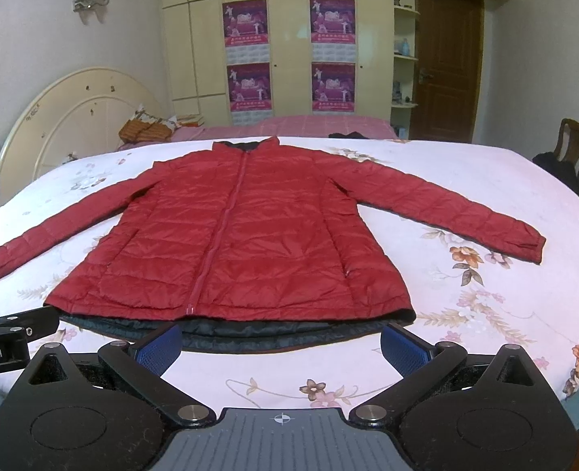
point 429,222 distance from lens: 52 centimetres
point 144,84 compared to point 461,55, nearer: point 144,84
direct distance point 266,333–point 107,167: 79 centimetres
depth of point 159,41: 214 centimetres
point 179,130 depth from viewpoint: 215 centimetres
